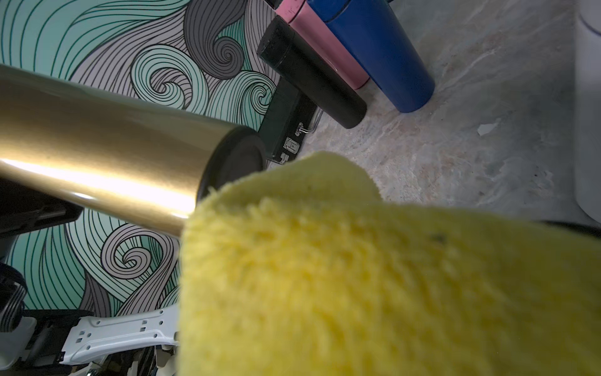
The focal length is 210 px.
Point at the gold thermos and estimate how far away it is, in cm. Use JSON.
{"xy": [98, 162], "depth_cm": 10.0}
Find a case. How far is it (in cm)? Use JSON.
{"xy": [286, 120], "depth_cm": 56.6}
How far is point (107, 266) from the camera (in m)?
0.575
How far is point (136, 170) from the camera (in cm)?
9.5
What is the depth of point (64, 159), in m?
0.103
